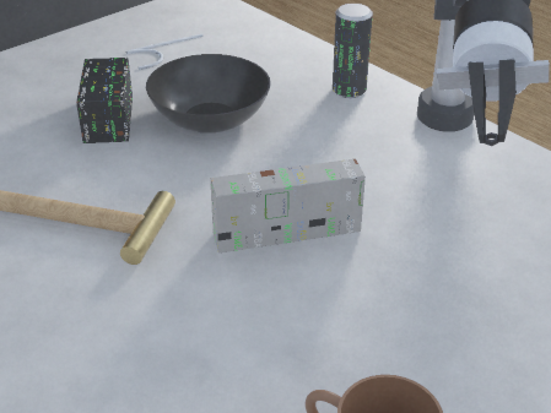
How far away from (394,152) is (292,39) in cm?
36.5

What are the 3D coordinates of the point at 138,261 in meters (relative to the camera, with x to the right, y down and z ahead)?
(-0.157, 0.063, 0.965)

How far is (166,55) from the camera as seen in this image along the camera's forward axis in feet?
4.502

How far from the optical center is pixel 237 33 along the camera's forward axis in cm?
143.7

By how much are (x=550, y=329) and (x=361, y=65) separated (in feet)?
1.672

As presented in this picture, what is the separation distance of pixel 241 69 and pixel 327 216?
0.356 metres

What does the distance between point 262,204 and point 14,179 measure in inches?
14.10

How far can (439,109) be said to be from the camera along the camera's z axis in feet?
3.859

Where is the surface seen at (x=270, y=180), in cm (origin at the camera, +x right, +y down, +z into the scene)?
(-0.6, -3.0, 95.7)

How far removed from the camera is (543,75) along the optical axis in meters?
0.688

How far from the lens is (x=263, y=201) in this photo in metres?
0.953

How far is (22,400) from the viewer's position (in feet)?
2.678

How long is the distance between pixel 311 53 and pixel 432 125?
11.29 inches

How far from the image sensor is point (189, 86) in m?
1.253

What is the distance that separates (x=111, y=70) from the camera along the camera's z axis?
3.918 feet

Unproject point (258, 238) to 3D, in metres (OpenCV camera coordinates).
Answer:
(-0.020, 0.037, 0.985)

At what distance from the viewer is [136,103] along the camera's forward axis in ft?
4.110
